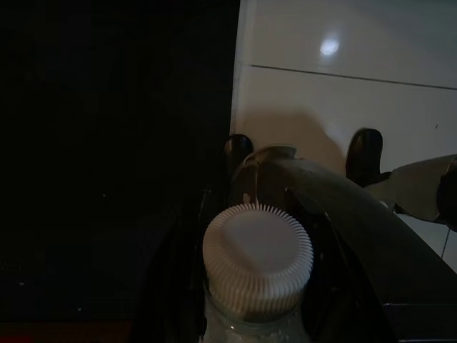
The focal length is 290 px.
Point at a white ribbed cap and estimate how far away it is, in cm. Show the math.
Position in the image: (258, 249)
Edges: (257, 204), (257, 320)
Span in pixels = 320 − 204 = 116 px
Real span ≈ 2.9 cm
Distance = focal length × real span / span in pixels = 290 × 2.9 / 116 = 7.2 cm
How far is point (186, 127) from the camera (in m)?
0.56
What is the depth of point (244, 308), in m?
0.07
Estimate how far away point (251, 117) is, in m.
0.57
